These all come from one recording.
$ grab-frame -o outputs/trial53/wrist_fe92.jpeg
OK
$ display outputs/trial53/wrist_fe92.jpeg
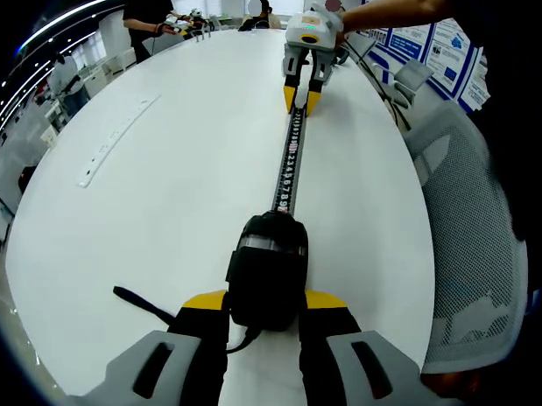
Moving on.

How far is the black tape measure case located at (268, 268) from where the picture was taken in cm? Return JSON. {"result_cm": 9.4}
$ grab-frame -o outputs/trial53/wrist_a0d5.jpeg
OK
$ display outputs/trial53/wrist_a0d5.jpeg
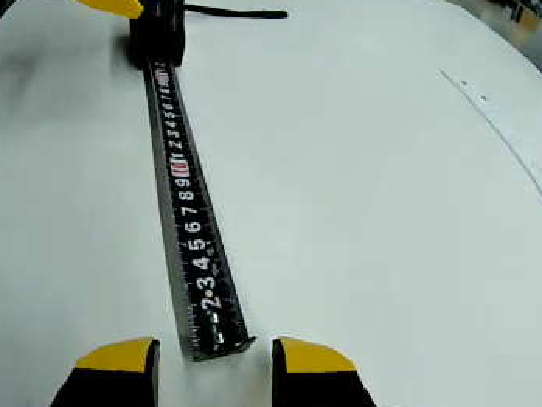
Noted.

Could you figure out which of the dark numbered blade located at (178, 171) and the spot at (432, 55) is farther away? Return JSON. {"result": "spot at (432, 55)"}
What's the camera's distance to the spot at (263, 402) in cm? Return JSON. {"result_cm": 12.6}
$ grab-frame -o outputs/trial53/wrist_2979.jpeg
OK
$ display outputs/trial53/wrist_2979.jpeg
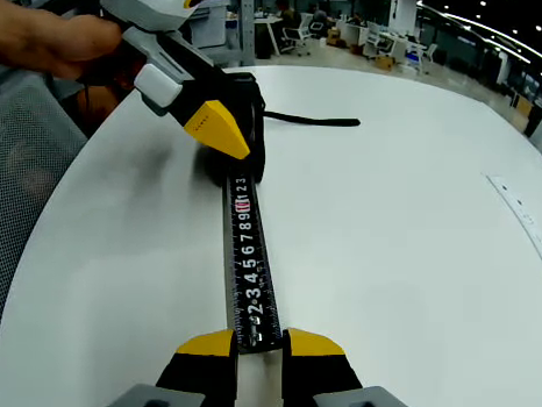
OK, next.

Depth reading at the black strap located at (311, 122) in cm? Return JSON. {"result_cm": 30.4}
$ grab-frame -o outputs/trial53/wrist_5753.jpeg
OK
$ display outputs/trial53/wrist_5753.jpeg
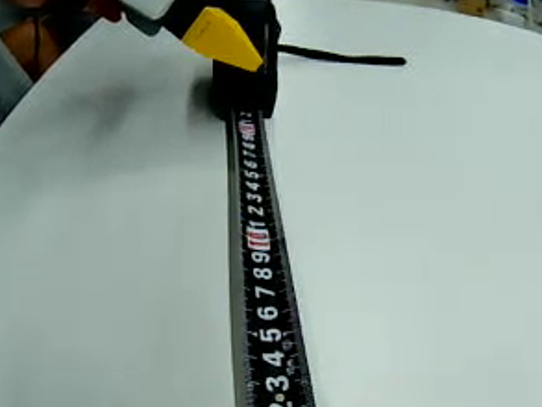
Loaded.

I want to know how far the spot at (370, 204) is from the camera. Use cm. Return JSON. {"result_cm": 21.3}
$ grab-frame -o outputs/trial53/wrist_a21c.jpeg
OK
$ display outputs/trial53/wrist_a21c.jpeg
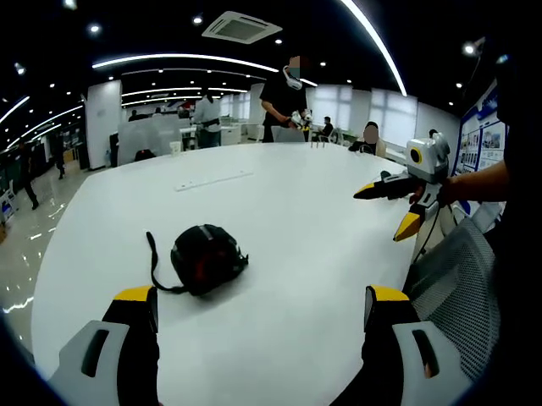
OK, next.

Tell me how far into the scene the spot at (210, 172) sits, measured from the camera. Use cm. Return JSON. {"result_cm": 67.6}
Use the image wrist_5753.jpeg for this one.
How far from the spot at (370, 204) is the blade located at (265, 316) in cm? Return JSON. {"result_cm": 9.9}
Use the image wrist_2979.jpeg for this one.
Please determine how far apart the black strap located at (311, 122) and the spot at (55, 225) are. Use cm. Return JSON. {"result_cm": 32.1}
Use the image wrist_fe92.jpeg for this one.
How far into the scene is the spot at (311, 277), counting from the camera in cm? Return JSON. {"result_cm": 17.4}
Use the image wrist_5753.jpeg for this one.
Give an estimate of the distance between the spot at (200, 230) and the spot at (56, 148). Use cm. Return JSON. {"result_cm": 15.0}
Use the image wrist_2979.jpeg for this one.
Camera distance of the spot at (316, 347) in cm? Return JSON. {"result_cm": 8.5}
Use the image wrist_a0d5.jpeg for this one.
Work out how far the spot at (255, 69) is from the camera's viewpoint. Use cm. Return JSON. {"result_cm": 27.4}
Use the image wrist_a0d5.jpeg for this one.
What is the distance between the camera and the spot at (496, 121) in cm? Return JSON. {"result_cm": 33.1}
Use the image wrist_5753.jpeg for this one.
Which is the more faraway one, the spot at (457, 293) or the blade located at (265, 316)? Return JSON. {"result": "spot at (457, 293)"}
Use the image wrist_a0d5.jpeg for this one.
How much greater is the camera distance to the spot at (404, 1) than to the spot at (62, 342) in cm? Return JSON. {"result_cm": 47.6}
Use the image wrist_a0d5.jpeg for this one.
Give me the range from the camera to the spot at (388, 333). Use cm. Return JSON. {"result_cm": 15.7}
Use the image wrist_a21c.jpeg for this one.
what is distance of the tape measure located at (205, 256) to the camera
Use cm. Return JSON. {"result_cm": 18.7}
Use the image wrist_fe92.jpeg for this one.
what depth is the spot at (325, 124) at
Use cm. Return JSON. {"result_cm": 30.1}
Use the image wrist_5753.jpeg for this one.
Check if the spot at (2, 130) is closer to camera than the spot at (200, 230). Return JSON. {"result": false}
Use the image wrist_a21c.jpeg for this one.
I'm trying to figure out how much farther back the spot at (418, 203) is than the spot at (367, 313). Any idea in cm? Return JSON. {"result_cm": 12.9}
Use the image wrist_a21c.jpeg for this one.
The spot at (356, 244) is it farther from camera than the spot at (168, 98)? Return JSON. {"result": false}
